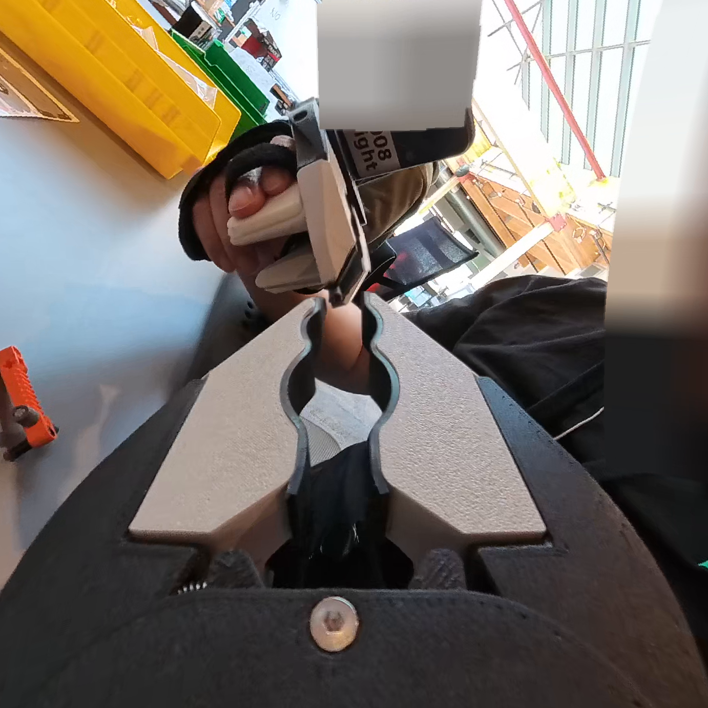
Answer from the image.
- From where this photo was taken, how far away is the point at x=89, y=183? Report lengths in cm.
- 35.8 cm
- How far from the point at x=91, y=328 is the point at x=520, y=492? Report lengths in cm.
- 26.7 cm
- What distance separates the point at x=104, y=595 from the camera? Report lengths in cm.
- 5.8 cm
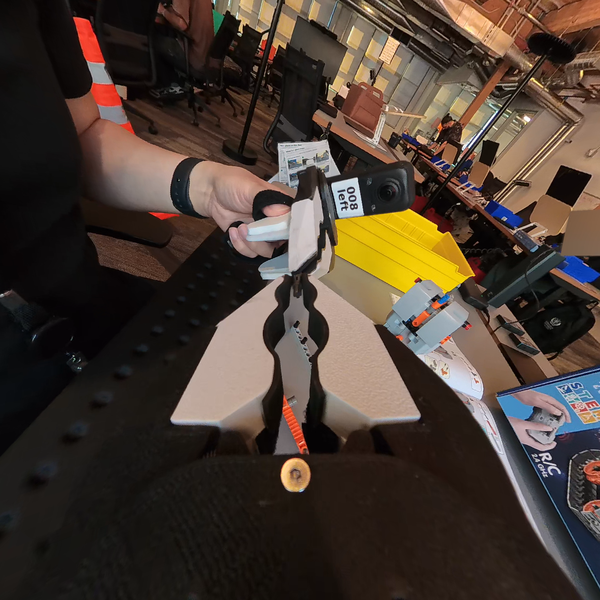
- From where this photo was taken, how far away is the point at x=248, y=67? Report lengths in cm.
- 372.7 cm
- How far from the point at x=254, y=56 is the point at x=25, y=119? Report lengths in cm.
- 498.0 cm
- What distance separates the point at x=25, y=119 from the camera? Report lengths in cm.
- 16.3 cm
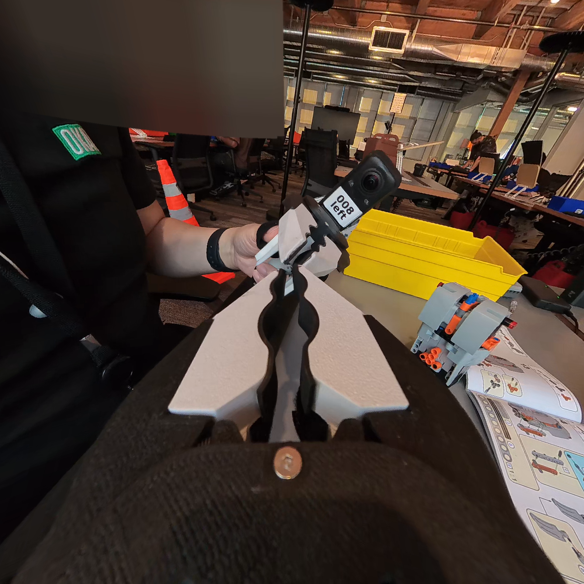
- From where this photo was taken, how far away is the point at x=557, y=273? Report lengths in cm.
- 222.8 cm
- How far from the point at x=456, y=225 is the point at x=377, y=154? Report lengths in cm.
- 479.4 cm
- What distance separates the point at x=377, y=154 from the camera? Report lengths in cm.
- 23.6 cm
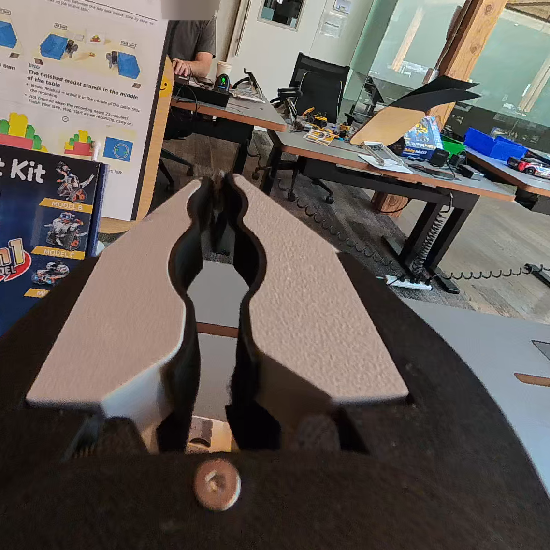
- From where this photo was taken, how far away is the point at x=124, y=118? Report lengths in cm.
- 40.8 cm
- How far from the point at x=268, y=354 is the point at x=516, y=44? Report lengths in cm.
- 520.9 cm
- What distance separates the point at x=533, y=35 from the camera? Report lengths in cm.
- 399.9 cm
